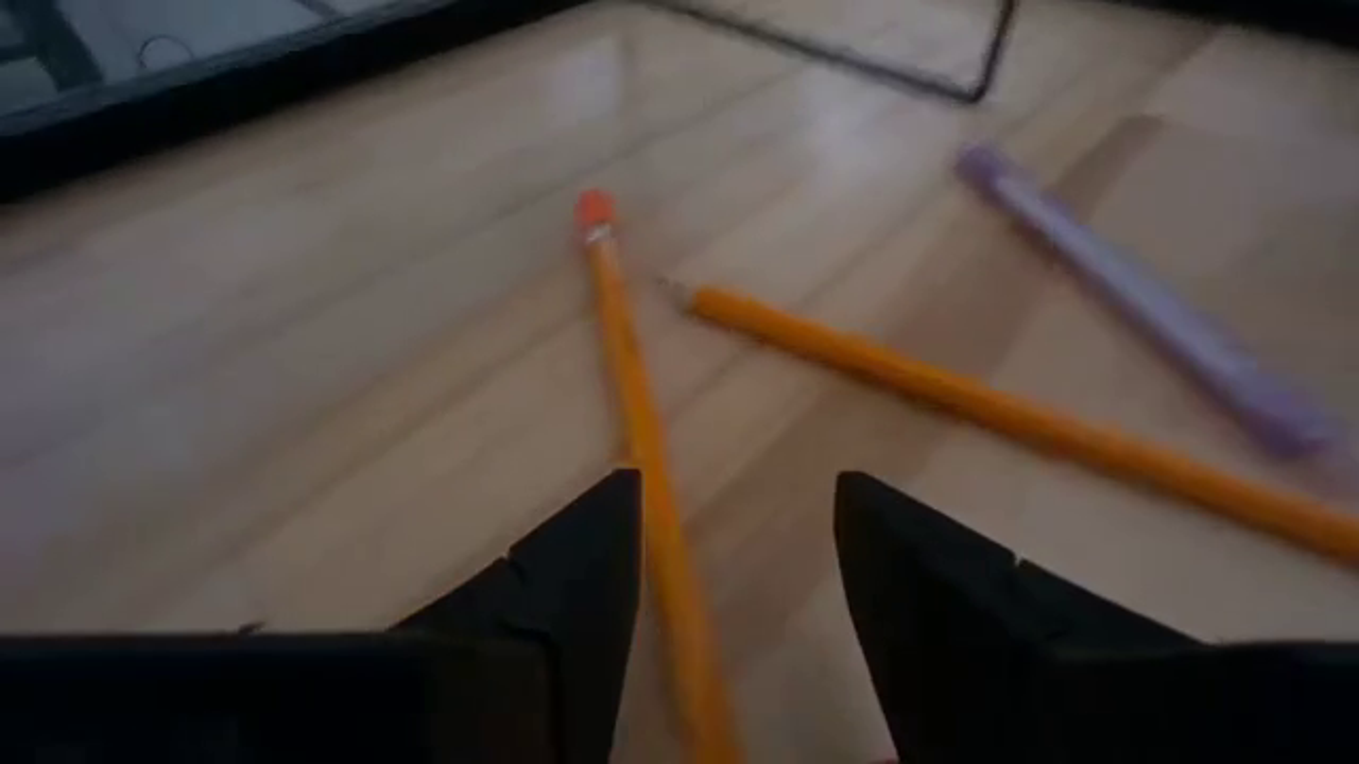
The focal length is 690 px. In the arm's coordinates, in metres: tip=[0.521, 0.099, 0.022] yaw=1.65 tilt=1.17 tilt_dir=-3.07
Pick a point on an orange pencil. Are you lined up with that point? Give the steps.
Orange pencil: at (640, 448)
Going straight down, the gripper lands at: (738, 581)
Error right in the picture ~ -0.019 m
Error up in the picture ~ 0.028 m
Picture right, in the arm's axes = (cos(yaw), sin(yaw)) = (cos(1.65), sin(1.65)) = (-0.079, 0.997)
Picture up, in the arm's axes = (-sin(yaw), cos(yaw)) = (-0.997, -0.079)
Move = error right * picture right + error up * picture up = -0.019 * (-0.079, 0.997) + 0.028 * (-0.997, -0.079) = (-0.026, -0.021) m
New position = tip + move = (0.521, 0.099) + (-0.026, -0.021) = (0.495, 0.078) m
Distance to move = sqrt((-0.026)**2 + (-0.021)**2) = 0.033 m
Lined up (within 0.02 m)? 0.033 >= 0.02, so no
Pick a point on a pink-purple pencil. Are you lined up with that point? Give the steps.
Pink-purple pencil: at (1147, 300)
Going straight down, the gripper lands at: (738, 581)
Error right in the picture ~ 0.107 m
Error up in the picture ~ 0.074 m
Picture right, in the arm's axes = (cos(yaw), sin(yaw)) = (cos(1.65), sin(1.65)) = (-0.079, 0.997)
Picture up, in the arm's axes = (-sin(yaw), cos(yaw)) = (-0.997, -0.079)
Move = error right * picture right + error up * picture up = 0.107 * (-0.079, 0.997) + 0.074 * (-0.997, -0.079) = (-0.082, 0.101) m
New position = tip + move = (0.521, 0.099) + (-0.082, 0.101) = (0.439, 0.200) m
Distance to move = sqrt((-0.082)**2 + 0.101**2) = 0.130 m
Lined up (within 0.02 m)? 0.130 >= 0.02, so no
